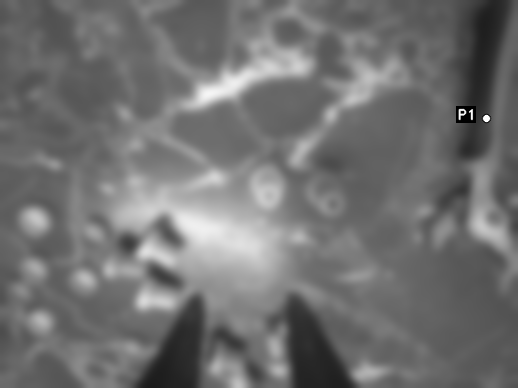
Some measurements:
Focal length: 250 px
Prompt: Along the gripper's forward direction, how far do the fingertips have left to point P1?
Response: 105 millimeters

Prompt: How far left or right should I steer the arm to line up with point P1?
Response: right 166 millimeters

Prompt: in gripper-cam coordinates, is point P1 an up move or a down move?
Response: up

